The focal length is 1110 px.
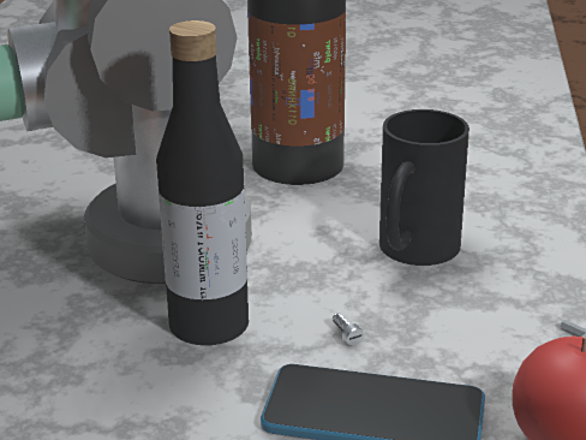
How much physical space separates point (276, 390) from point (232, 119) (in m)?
0.466

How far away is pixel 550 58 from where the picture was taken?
1304mm

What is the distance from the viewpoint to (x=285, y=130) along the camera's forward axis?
3.296 ft

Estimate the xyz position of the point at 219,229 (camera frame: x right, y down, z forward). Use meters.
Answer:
(-0.051, 0.006, 0.767)

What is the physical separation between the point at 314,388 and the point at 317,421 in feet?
0.111

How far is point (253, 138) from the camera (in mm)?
1038

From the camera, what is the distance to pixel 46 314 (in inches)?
33.42

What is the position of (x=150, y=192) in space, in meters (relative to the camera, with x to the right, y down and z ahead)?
(-0.112, -0.021, 0.874)

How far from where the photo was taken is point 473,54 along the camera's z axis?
131.7cm

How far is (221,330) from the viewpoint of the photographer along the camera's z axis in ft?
2.649

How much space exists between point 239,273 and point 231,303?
0.076 feet

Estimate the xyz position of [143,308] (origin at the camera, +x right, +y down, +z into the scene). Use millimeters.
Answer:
(-115, 68, 855)

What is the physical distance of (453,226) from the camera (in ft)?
2.941

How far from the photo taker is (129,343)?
815 mm

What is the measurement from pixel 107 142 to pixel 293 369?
22.9cm

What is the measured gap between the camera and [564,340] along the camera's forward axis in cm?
69.1
